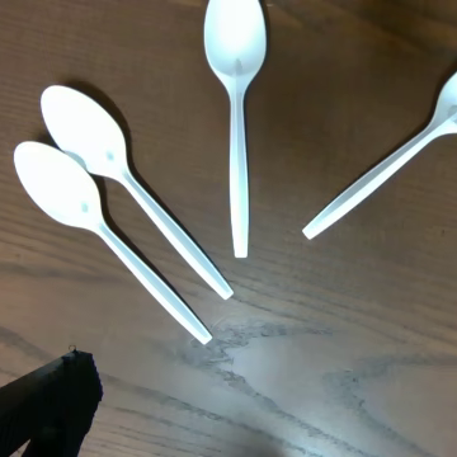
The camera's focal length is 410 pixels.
How far in the gripper's pointing direction does the white plastic spoon at (235,20) lie beyond the fingertips, in centimeters? Return JSON. -> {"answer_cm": 20.3}
In the picture from the camera on the wrist, what's the up/down difference between the white plastic spoon at (235,20) and the gripper's direction line, in centimeters? Return JSON. Use signs: + is down. -> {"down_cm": -7.6}
is the white plastic spoon at (235,20) more right than the gripper fingers
Return JSON. -> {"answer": false}
